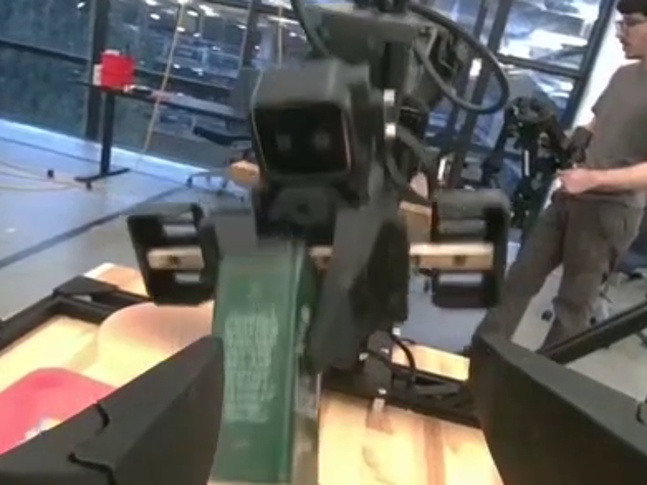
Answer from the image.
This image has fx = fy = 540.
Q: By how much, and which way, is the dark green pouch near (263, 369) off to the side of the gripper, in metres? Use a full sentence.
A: The arm's lateral step to align the jaws with the dark green pouch near (263, 369) is 0.024 m to the left.
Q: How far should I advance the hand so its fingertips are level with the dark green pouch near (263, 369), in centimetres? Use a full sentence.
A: The forward offset of the dark green pouch near (263, 369) from the gripper's fingertips along the tool axis is 5.0 cm.
